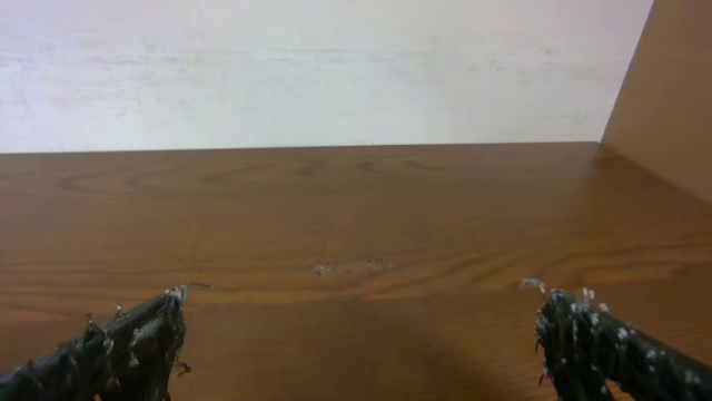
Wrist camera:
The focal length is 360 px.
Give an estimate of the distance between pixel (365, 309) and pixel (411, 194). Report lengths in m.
0.217
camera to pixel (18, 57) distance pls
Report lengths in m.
0.512
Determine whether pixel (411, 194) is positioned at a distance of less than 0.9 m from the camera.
yes
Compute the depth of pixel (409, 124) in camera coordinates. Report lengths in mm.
631
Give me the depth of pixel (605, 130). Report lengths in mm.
676
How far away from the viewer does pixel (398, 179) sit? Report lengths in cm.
53.1
